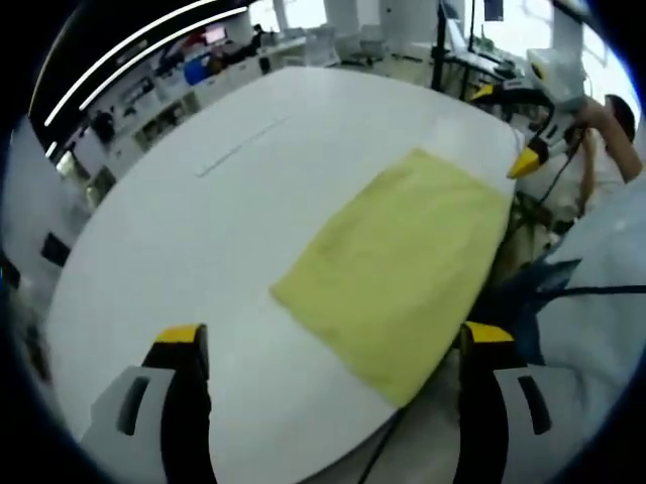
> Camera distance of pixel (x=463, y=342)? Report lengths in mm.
Roughly 84 mm.
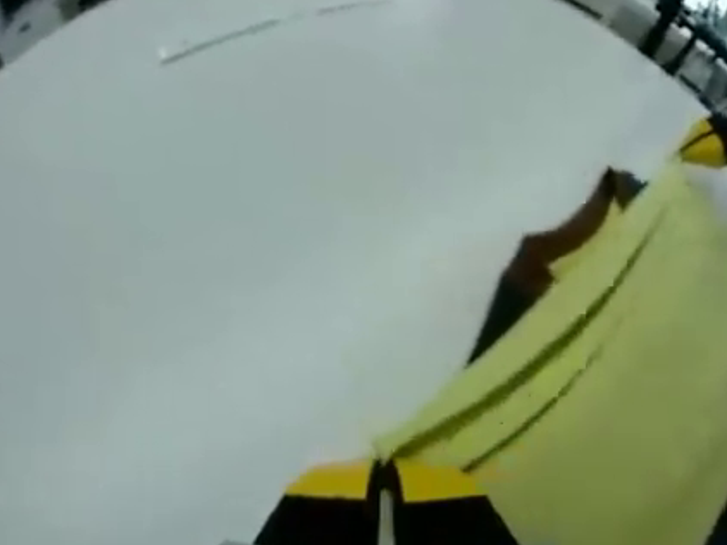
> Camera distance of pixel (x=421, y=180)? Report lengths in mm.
Roughly 208 mm.
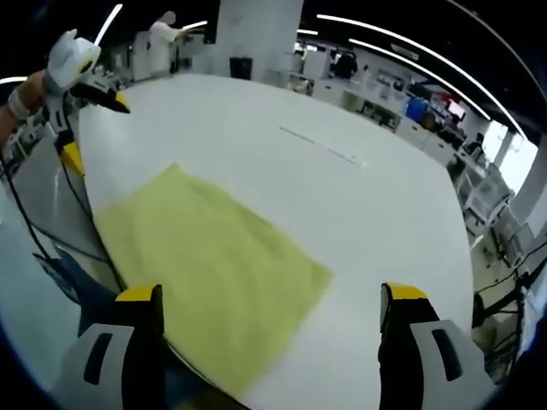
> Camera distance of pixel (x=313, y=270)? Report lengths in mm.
Roughly 250 mm.
